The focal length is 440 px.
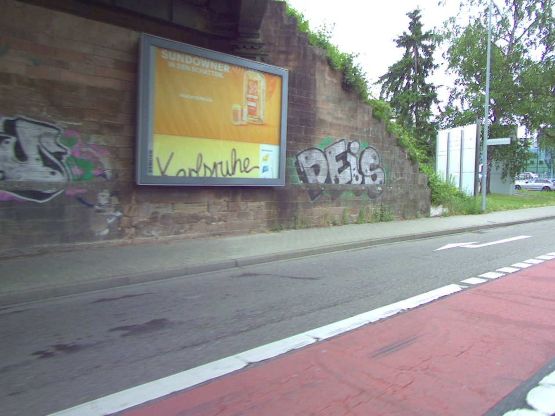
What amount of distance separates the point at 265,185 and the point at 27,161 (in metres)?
5.37

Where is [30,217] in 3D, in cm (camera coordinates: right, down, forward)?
(-415, 16, 713)

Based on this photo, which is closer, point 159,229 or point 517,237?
point 159,229

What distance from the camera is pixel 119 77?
806 centimetres

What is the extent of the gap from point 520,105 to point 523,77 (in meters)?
1.73

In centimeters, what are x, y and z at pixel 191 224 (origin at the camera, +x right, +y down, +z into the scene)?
(-185, 33, 934)

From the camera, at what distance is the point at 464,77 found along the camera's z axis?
35706 millimetres

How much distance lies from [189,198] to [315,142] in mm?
4324

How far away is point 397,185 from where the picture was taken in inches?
585

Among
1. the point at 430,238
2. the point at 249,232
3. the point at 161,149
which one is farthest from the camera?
the point at 430,238

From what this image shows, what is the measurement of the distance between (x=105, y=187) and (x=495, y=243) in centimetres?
901

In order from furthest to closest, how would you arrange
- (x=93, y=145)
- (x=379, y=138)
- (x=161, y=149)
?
1. (x=379, y=138)
2. (x=161, y=149)
3. (x=93, y=145)

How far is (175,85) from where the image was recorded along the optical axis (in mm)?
8578

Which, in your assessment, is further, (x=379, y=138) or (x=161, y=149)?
(x=379, y=138)

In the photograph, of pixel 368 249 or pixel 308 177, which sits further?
pixel 308 177

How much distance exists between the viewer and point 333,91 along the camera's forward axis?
12387 millimetres

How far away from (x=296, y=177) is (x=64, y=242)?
6010mm

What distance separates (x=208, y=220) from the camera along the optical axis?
964 cm

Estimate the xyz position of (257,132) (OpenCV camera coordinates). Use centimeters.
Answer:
(-46, -171, 1021)

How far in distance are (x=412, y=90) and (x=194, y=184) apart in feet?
93.3

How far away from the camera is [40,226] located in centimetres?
723

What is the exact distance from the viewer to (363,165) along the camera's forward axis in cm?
1367

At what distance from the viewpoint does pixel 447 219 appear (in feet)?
51.3
